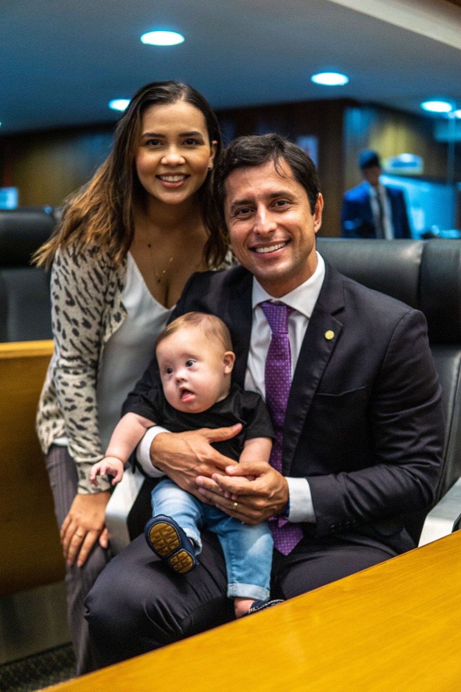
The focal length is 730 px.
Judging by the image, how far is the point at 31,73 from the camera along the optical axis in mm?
6215

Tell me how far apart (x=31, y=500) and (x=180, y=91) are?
1.20 meters

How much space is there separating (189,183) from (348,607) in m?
1.20

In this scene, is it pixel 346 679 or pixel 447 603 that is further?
pixel 447 603

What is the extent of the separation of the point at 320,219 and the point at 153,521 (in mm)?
769

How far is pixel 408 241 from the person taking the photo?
1.88 meters

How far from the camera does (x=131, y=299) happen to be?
5.97 feet

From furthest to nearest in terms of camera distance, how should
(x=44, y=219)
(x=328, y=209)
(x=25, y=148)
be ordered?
(x=25, y=148) → (x=328, y=209) → (x=44, y=219)

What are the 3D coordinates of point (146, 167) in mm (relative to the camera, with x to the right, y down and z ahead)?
(-204, -432, 1760)

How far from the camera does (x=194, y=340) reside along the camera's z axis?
1.60m

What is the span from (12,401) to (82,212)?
0.58 m

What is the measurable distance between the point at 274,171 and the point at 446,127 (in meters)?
7.12

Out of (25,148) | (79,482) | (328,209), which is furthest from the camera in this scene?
(25,148)

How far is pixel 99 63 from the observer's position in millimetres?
6070

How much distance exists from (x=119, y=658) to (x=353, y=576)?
0.67 metres

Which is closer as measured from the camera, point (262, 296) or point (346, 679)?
point (346, 679)

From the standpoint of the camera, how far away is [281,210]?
5.11 ft

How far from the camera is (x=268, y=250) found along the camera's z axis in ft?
5.11

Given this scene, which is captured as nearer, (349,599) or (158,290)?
(349,599)

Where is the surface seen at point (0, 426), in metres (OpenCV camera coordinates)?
(-0.64, 0.22, 2.00)

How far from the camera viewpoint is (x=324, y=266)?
5.50 feet

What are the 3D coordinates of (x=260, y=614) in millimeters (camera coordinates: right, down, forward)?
(37, 324, 876)

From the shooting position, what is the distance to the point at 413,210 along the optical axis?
312 inches
